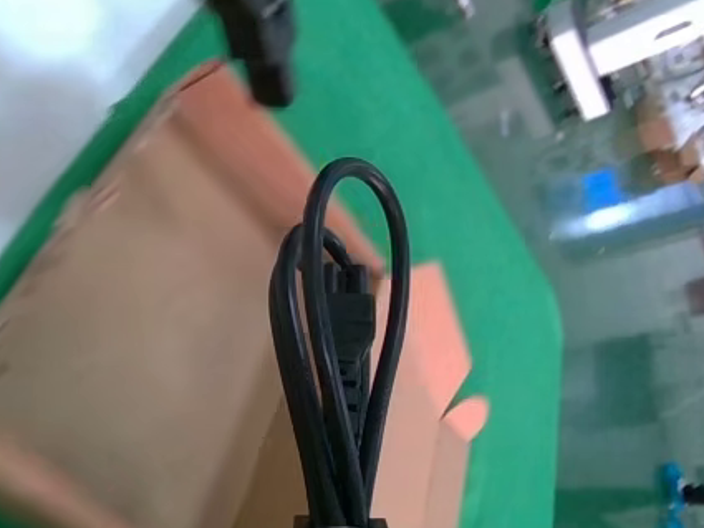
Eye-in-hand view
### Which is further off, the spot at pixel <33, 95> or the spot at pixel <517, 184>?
the spot at pixel <517, 184>

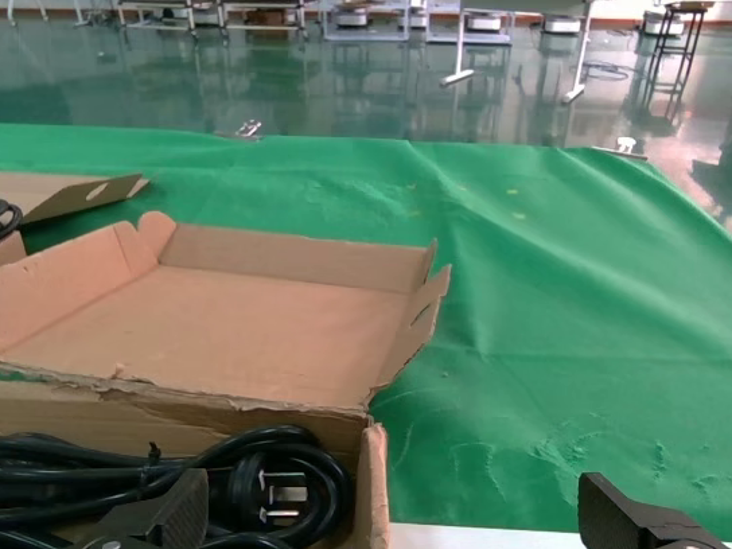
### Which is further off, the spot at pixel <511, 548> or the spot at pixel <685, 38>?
the spot at pixel <685, 38>

